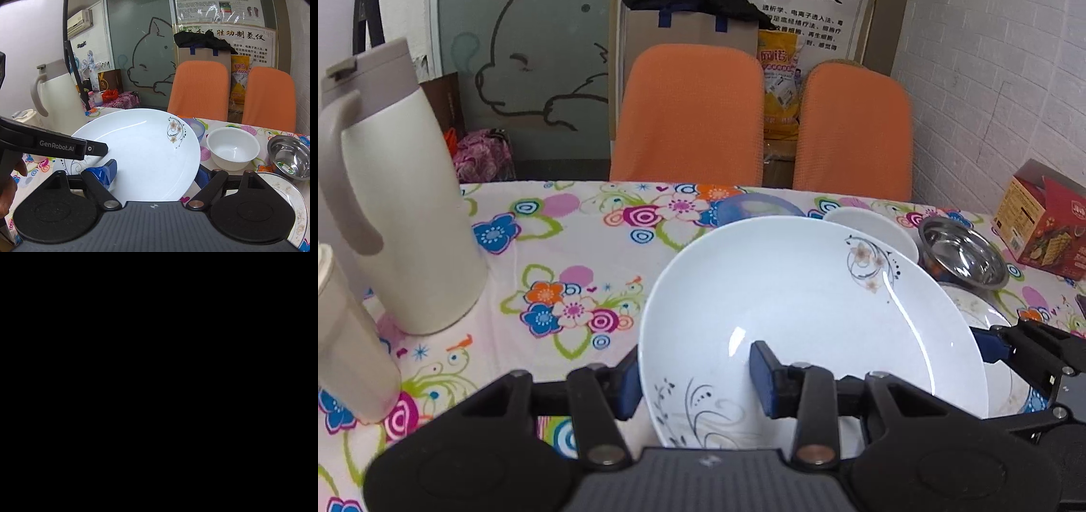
Compared with the white bowl at (232, 149), is the spot at (82, 27) closer to the camera? Answer yes or no.

No.

Is the blue bowl at (197, 126) farther from the camera than the spot at (149, 10), or is it the other way around?

The spot at (149, 10).

What distance separates the spot at (238, 87) from the camera? In inches, please. No need to be exact. Say it as you would aloud.

Thirty-eight inches.

Depth of the spot at (104, 14) minus depth of the spot at (64, 180)? In inches, please. No need to be exact. Say it as you would aloud.

Forty-nine inches.

